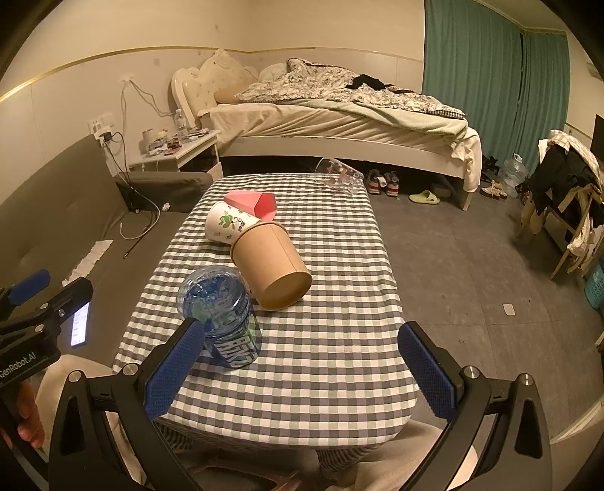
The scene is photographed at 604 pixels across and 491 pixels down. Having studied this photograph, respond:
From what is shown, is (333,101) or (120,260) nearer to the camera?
(120,260)

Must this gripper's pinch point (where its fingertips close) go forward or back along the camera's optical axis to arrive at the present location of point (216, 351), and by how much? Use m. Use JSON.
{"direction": "forward", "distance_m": 0.077}

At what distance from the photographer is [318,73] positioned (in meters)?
1.539

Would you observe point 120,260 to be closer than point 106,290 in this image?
No

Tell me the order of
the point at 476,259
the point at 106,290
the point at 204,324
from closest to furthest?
the point at 204,324 < the point at 106,290 < the point at 476,259

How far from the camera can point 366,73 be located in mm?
2035

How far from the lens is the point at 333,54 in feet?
6.368

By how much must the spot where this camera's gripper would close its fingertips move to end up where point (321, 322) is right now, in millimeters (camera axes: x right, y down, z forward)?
(23, 51, 158)

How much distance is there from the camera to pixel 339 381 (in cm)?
23.0

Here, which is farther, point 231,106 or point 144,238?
point 231,106

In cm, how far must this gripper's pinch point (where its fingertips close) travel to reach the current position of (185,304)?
12.5

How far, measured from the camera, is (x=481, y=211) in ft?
4.718

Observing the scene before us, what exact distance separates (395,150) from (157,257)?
138.8 centimetres

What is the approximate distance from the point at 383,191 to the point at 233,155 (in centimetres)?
109.2

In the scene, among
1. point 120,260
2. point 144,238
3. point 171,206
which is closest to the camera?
point 120,260

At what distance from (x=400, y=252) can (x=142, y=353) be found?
1.152 m

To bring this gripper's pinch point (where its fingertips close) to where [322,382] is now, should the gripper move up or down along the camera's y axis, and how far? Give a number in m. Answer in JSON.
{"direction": "down", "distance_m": 0.106}

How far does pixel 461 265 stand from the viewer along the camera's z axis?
3.410 ft

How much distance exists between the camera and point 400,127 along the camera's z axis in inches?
45.60

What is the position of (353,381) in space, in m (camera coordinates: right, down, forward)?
(0.057, 0.143, 0.228)

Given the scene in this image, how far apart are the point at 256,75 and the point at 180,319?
2.892m

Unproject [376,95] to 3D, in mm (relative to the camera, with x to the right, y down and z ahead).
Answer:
(519, -1092, 1279)

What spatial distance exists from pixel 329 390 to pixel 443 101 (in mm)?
3255

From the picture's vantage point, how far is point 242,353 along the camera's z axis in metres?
0.223

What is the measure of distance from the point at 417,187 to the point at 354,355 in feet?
5.598

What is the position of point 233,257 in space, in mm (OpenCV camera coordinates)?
(-94, 6, 311)

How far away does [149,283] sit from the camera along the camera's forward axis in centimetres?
33.0
